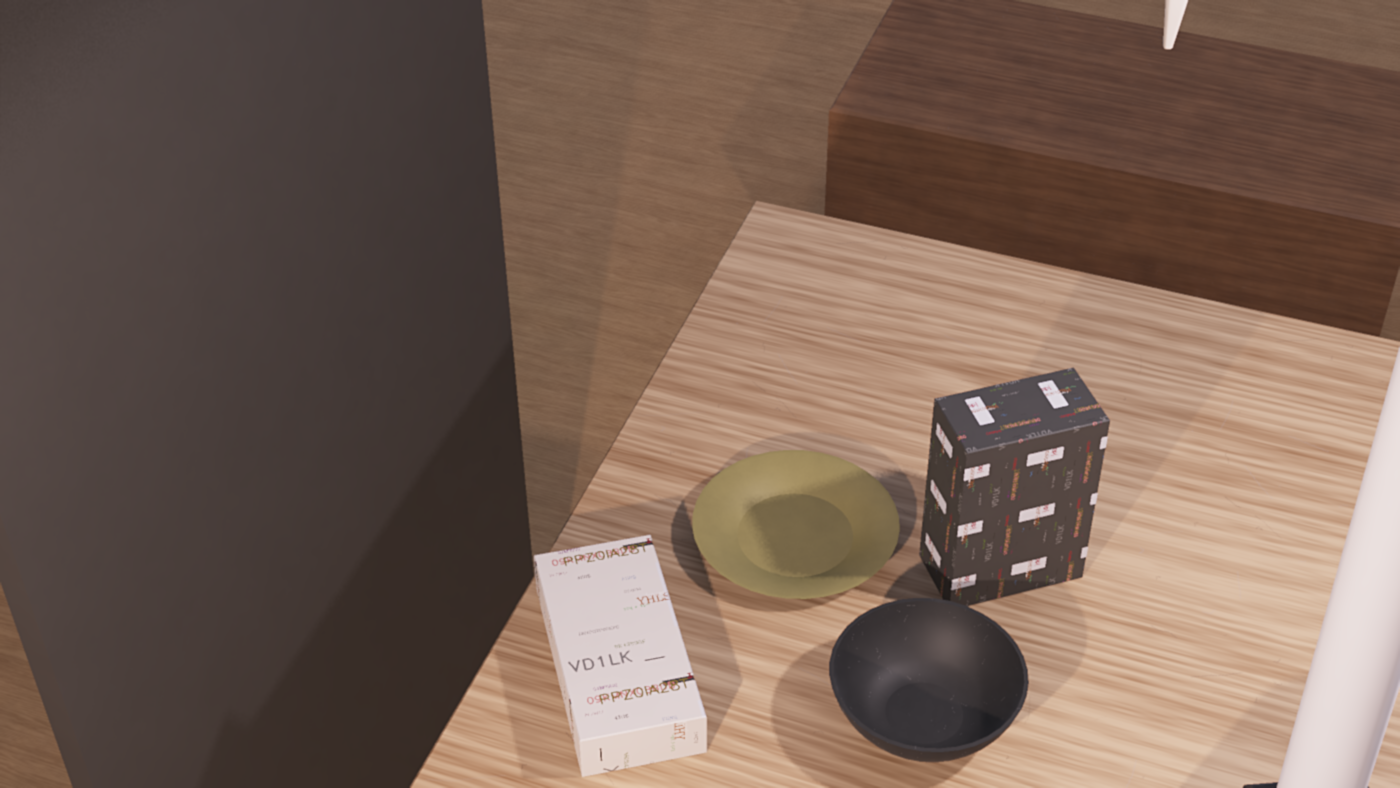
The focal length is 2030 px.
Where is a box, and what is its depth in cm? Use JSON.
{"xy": [619, 656], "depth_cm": 138.1}
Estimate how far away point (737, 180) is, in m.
3.20
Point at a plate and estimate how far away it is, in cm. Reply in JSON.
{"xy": [795, 524], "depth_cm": 152.1}
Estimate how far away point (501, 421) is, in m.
2.10
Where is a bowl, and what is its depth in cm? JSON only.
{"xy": [928, 678], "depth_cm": 140.9}
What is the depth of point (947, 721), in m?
1.38
